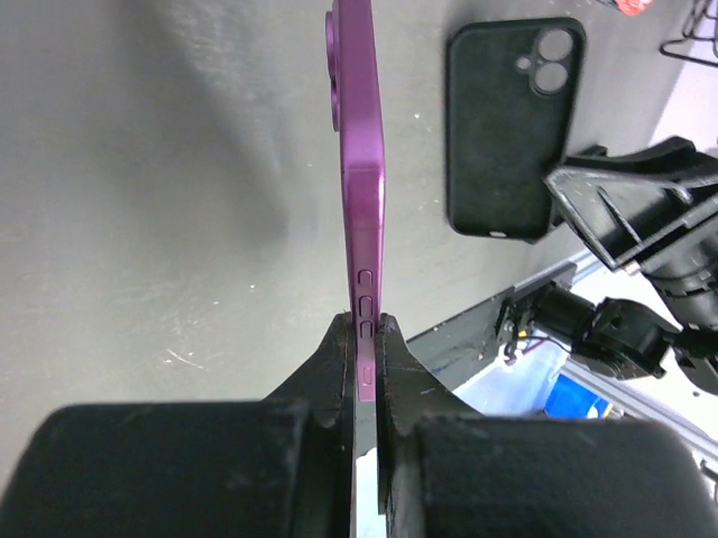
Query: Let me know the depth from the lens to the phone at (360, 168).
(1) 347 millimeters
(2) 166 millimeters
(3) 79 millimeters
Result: 3
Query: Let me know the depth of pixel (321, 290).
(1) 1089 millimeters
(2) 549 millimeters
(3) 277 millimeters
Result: 3
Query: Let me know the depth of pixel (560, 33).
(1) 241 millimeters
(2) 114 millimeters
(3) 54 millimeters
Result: 1
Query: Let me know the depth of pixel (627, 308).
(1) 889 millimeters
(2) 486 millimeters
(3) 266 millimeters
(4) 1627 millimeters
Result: 2
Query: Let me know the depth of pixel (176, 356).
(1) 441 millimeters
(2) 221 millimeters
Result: 2
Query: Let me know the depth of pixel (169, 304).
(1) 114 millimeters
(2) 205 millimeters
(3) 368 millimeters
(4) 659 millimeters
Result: 2
